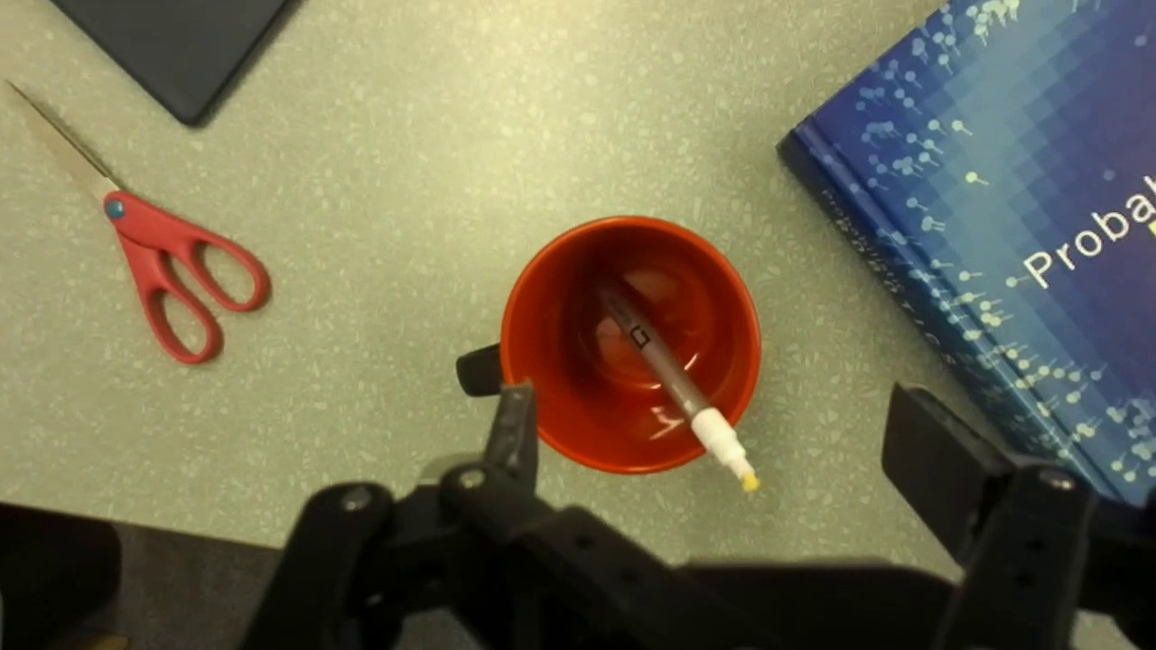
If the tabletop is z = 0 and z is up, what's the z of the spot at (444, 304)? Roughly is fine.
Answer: ~0 mm
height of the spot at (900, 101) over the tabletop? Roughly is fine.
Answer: ~36 mm
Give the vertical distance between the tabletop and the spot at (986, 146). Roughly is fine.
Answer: ~36 mm
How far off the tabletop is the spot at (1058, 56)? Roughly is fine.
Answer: ~36 mm
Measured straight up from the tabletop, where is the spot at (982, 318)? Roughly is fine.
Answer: ~36 mm
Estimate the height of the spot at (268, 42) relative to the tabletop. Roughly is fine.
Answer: ~0 mm
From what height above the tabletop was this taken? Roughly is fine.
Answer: ~306 mm
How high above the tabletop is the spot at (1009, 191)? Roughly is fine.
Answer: ~36 mm
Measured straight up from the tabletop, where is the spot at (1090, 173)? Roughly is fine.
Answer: ~36 mm
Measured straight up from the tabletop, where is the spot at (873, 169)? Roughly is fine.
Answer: ~36 mm
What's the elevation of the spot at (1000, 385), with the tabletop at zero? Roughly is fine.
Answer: ~34 mm
